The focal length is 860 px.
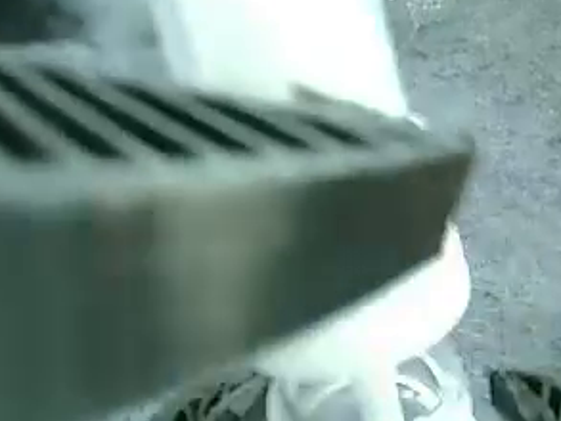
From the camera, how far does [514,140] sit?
1.044 ft

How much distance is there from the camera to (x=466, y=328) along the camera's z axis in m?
0.267

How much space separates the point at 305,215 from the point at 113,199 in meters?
0.012

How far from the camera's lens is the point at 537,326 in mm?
266

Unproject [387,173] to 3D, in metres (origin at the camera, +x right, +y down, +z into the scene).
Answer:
(0.007, -0.002, 0.055)

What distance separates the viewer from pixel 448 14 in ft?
1.213

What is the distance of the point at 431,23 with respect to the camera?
0.367 metres

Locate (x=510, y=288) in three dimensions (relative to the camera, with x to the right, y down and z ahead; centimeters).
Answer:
(7.5, 2.6, 27.6)

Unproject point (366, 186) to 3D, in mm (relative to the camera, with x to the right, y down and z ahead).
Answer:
(5, -1, 53)

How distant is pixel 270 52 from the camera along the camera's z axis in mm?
77

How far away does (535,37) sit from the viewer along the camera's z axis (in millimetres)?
356

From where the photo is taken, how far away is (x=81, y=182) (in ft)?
0.140

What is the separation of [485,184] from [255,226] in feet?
0.882

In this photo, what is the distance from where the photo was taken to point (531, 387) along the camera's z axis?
0.376 ft
